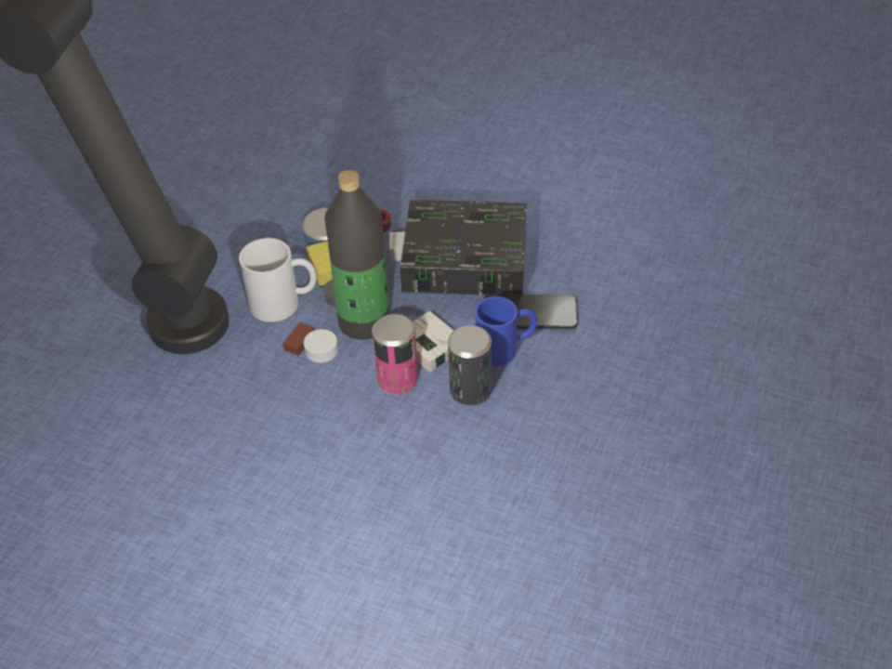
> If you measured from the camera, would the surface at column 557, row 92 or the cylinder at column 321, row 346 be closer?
the cylinder at column 321, row 346
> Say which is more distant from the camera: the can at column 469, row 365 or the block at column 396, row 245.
the block
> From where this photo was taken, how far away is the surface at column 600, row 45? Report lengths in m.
2.56 metres
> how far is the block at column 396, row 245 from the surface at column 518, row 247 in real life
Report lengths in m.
0.22 metres
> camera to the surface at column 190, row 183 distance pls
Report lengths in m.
2.28 metres
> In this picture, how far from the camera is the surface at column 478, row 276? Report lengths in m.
2.03 metres
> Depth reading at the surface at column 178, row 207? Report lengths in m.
2.24 metres
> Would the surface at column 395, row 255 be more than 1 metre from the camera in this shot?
yes
